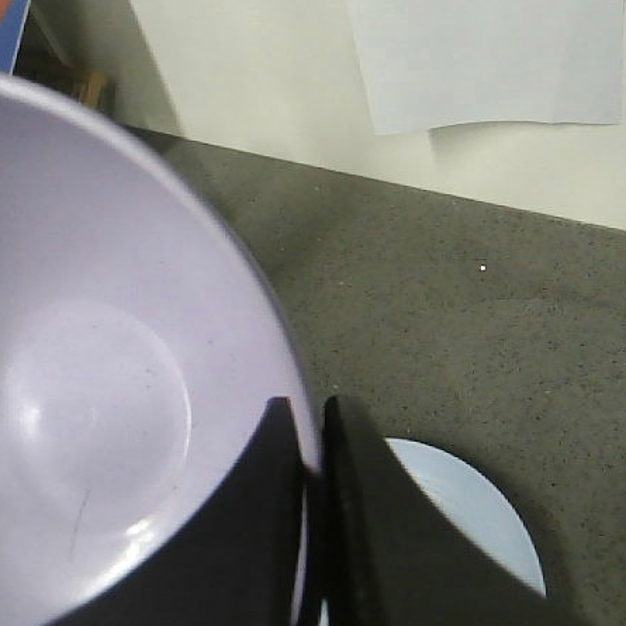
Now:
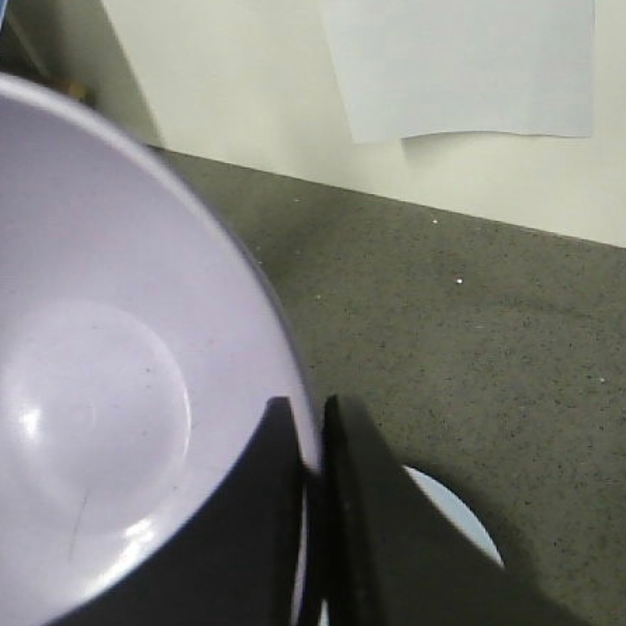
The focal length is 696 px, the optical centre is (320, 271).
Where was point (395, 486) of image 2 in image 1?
on the gripper
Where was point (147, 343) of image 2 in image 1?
moved
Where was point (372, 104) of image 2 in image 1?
[398, 91]
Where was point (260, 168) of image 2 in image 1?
[281, 157]
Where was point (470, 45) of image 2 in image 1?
[498, 31]
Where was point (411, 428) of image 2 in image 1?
[436, 411]
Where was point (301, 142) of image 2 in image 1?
[323, 131]
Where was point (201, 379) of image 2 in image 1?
moved
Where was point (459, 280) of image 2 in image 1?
[482, 267]
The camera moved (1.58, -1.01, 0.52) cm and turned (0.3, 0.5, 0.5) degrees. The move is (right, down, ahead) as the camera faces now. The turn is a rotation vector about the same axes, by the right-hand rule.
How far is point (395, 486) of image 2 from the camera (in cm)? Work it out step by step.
Same point in image 1: it moves with the camera, so can't triangulate
Depth: about 8.7 cm
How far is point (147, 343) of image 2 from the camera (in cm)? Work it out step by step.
Same point in image 1: it moved, so can't triangulate
Depth: about 15.8 cm
